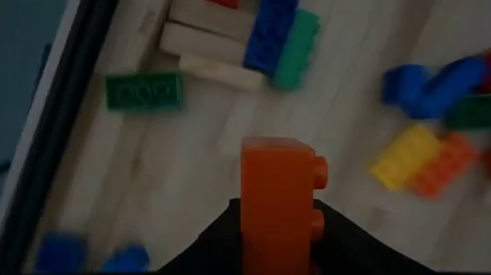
If the green brick at 145,92 were picked up and set down at the orange brick at 274,208, it would have traveled across the image to the right.
Pushing the green brick at 145,92 to the orange brick at 274,208 moves it, in depth from the camera, closer
The orange brick at 274,208 is the target; the vertical direction the green brick at 145,92 needs to travel in the image is down.
